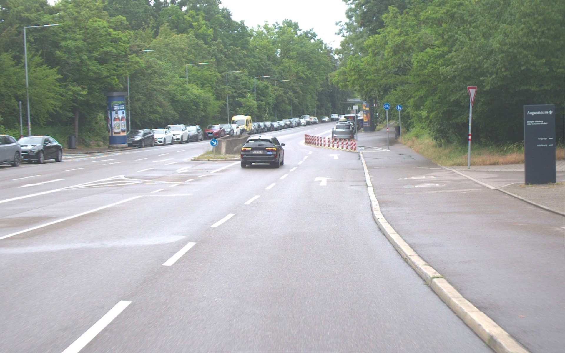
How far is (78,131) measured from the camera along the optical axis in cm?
7424

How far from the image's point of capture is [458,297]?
33.1 ft

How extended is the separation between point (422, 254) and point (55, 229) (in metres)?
7.28

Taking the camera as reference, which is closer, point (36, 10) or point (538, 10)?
point (538, 10)

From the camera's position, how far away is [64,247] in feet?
50.3

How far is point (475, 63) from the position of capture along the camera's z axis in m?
42.6

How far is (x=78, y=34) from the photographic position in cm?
7225

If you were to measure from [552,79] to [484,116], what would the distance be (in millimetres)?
3854

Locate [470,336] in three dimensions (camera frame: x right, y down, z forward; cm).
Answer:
(161, 137, 855)

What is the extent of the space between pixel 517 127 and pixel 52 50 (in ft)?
128

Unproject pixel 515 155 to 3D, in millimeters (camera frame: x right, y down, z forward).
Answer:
(9798, -718, 42140)

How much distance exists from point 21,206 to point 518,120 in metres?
28.3

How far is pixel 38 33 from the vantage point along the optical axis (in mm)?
71201

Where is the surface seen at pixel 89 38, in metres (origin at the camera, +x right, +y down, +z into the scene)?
(-14.33, -10.02, 75.73)

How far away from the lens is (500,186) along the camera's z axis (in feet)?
91.3

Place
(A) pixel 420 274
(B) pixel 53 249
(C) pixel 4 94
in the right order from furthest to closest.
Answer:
(C) pixel 4 94
(B) pixel 53 249
(A) pixel 420 274

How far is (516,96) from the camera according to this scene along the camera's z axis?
4371cm

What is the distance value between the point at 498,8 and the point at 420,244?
31.9 metres

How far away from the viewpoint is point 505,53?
140 feet

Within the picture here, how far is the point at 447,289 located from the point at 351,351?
10.5ft

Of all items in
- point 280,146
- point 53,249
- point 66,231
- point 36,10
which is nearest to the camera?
point 53,249

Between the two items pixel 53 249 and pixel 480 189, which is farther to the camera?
pixel 480 189

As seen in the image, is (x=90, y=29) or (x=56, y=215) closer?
(x=56, y=215)
